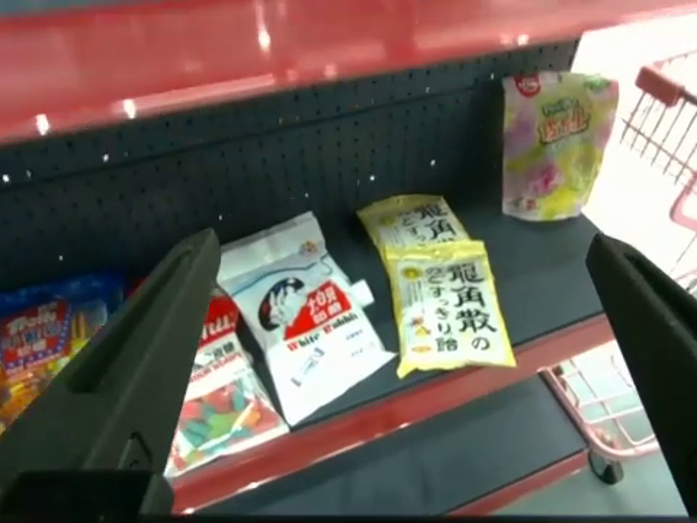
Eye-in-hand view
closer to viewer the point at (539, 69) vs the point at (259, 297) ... The point at (259, 297)
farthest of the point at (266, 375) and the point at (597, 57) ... The point at (597, 57)
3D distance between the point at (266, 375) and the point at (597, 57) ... 62 cm
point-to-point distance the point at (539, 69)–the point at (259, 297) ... 49 cm
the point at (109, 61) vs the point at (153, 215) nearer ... The point at (109, 61)
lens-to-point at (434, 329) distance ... 54 cm
